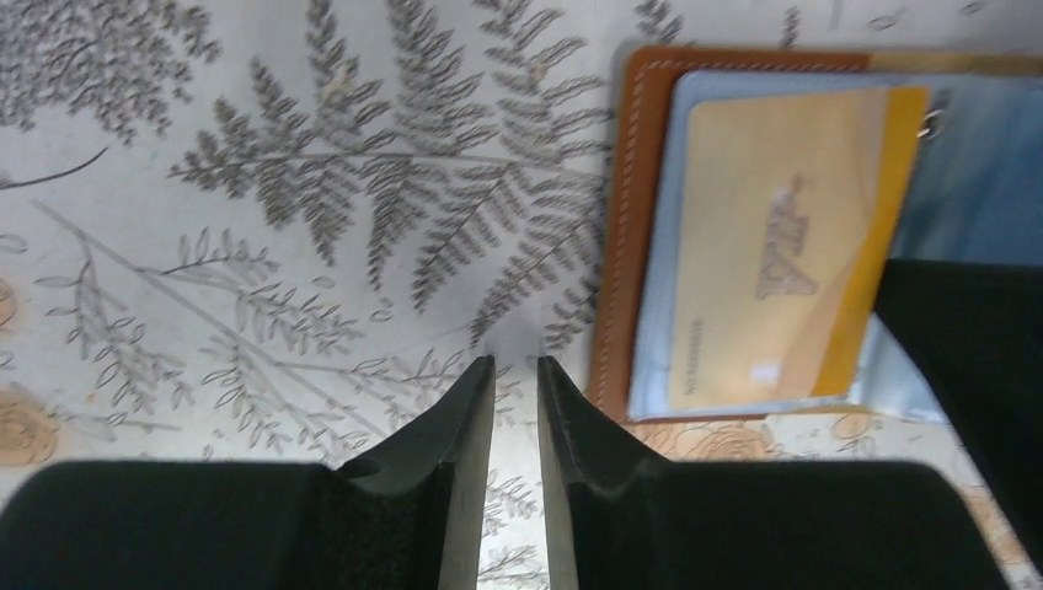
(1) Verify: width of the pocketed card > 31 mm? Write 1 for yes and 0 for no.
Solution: 1
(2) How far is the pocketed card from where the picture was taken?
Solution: About 132 mm.
